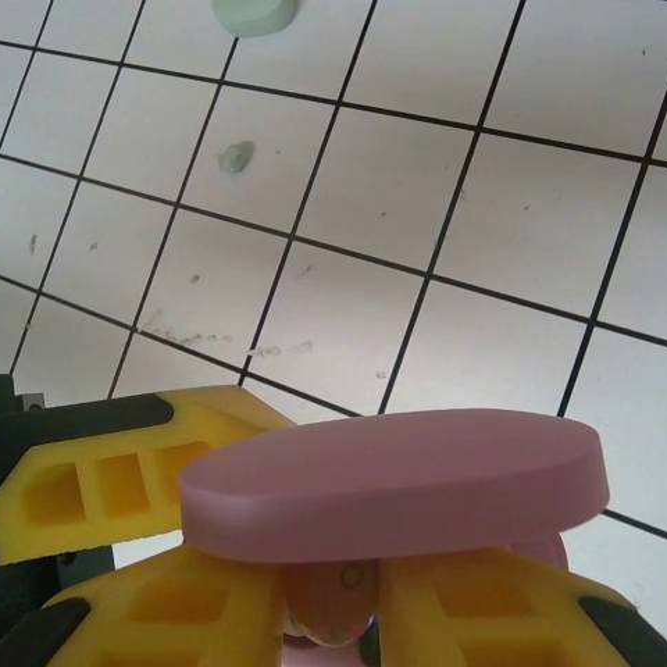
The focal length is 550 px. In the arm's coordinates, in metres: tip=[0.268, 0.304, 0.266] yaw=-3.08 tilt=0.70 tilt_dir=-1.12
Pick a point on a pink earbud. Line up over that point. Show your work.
Pink earbud: at (327, 610)
Where the gripper would land: (331, 541)
Offset right in the picture ≈ 0.000 m
Offset up in the picture ≈ -0.009 m
Picture right, in the arm's axes = (cos(yaw), sin(yaw)) = (cos(-3.08), sin(-3.08)) = (-0.998, -0.062)
Picture up, in the arm's axes = (-sin(yaw), cos(yaw)) = (0.062, -0.998)
Move = offset right × picture right + offset up × picture up = 0.000 × (-0.998, -0.062) + (-0.009) × (0.062, -0.998) = (-0.001, 0.009) m
Goal = tip + move = (0.268, 0.304) + (-0.001, 0.009) = (0.267, 0.313) m
Distance to move = √((-0.001)² + 0.009²) = 0.009 m
Lined up already (within 0.02 m)? 0.009 < 0.02, so yes
